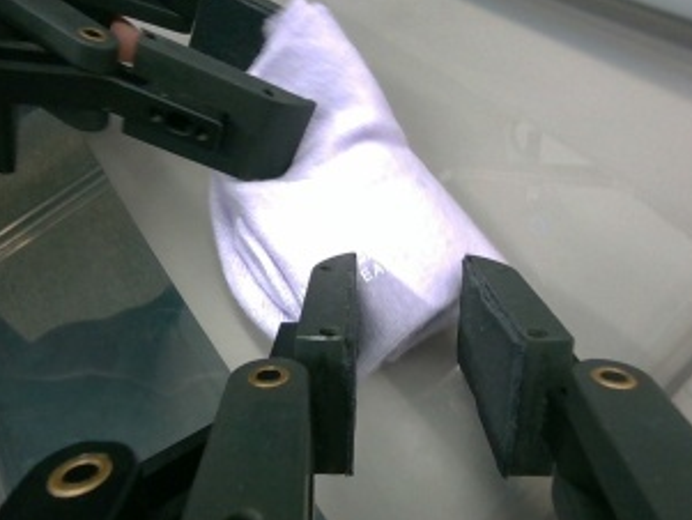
Operator: Which of these is closer to the viewer: the point at column 373, row 500 or the point at column 555, row 95?
[A] the point at column 373, row 500
[B] the point at column 555, row 95
Robot: A
Operator: I'd like to know which is nearer the camera: the point at column 557, row 65 or the point at column 286, row 288.
[A] the point at column 286, row 288
[B] the point at column 557, row 65
Robot: A
Operator: Measure the point at column 175, row 396 to the point at column 493, row 196, straight line.
[A] 0.10m
[B] 0.15m
[C] 0.07m
[D] 0.05m
Robot: A
Operator: Is the point at column 175, row 396 set back farther from the camera than the point at column 166, row 74?
[A] Yes
[B] No
Robot: A
Operator: Quick one: depth of the point at column 493, row 196?
[A] 0.14m
[B] 0.52m
[C] 0.27m
Robot: A
Operator: In the actual world, the point at column 557, row 65 is how far from the point at column 166, row 74?
[A] 0.07m
[B] 0.12m
Robot: B
